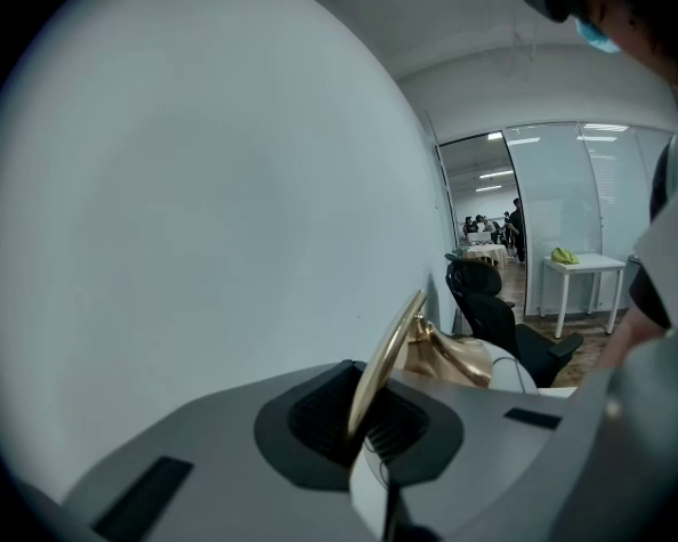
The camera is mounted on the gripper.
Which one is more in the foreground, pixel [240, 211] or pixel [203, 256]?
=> pixel [203, 256]
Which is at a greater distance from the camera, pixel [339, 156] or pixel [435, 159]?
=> pixel [435, 159]
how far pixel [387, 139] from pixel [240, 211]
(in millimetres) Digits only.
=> 655
